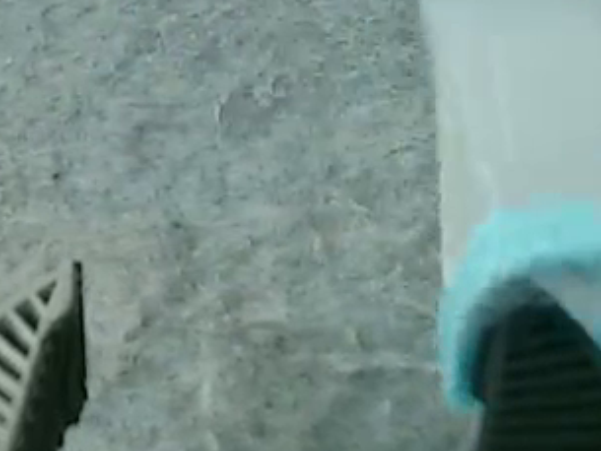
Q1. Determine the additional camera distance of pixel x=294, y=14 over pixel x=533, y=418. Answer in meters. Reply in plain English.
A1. Compared with pixel x=533, y=418, pixel x=294, y=14 is farther from the lens by 0.19 m.

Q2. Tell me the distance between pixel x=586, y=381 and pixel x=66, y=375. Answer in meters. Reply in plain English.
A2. Measured point to point, pixel x=586, y=381 and pixel x=66, y=375 are 0.06 m apart.

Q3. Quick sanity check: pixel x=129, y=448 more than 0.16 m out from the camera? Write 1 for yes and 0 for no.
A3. 1

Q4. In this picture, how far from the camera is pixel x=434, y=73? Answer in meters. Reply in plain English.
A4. Pixel x=434, y=73 is at a depth of 0.26 m.

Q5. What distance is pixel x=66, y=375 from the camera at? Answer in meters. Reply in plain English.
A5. The distance from the camera to pixel x=66, y=375 is 0.11 m.

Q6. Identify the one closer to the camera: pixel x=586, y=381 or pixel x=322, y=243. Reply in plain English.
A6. Looking at pixel x=586, y=381 and pixel x=322, y=243, the camera sits closer to pixel x=586, y=381.

